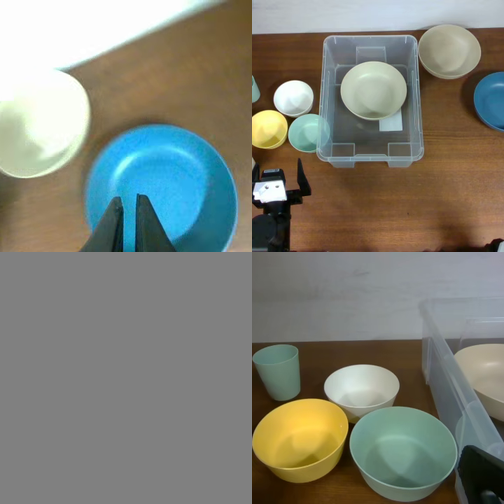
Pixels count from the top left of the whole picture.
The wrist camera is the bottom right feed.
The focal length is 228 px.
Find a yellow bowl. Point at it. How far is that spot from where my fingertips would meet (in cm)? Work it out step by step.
Where the fingertips would meet: pixel (351, 458), depth ≈ 9.5 cm
Yellow bowl: pixel (300, 437), depth ≈ 31.1 cm
Ahead = object depth − fingertip depth = 31.1 − 9.5 = 21.6 cm
Right of the fingertips ≈ -7.2 cm
Down from the fingertips ≈ 4.7 cm
Total distance = √(ahead² + right² + down²) = √(21.6² + (-7.2)² + 4.7²) = 23.2 cm
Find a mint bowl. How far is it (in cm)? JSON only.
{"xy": [403, 451], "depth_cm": 30.1}
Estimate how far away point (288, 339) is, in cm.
64.6
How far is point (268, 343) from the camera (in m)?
0.650
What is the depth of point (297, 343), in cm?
63.9
